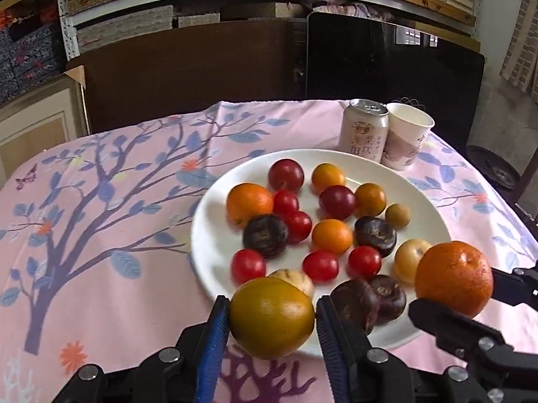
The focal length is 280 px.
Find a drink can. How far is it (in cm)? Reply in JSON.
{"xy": [364, 128], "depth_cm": 31.2}
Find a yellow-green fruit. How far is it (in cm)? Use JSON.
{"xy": [272, 317], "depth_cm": 10.5}
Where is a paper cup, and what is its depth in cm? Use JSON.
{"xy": [409, 124], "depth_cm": 30.3}
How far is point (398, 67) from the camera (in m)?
0.885
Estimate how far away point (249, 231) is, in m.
0.240
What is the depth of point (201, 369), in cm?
7.4
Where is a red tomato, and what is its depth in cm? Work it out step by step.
Pixel: (247, 263)
Opposite edges: (231, 270), (264, 259)
Apparent size = sqrt((264 - 231)^2 + (270 - 259)^2) = 35 px
True size: about 2.8 cm
Depth = focal length * true size / apparent size = 280 * 2.8 / 35 = 22.4 cm
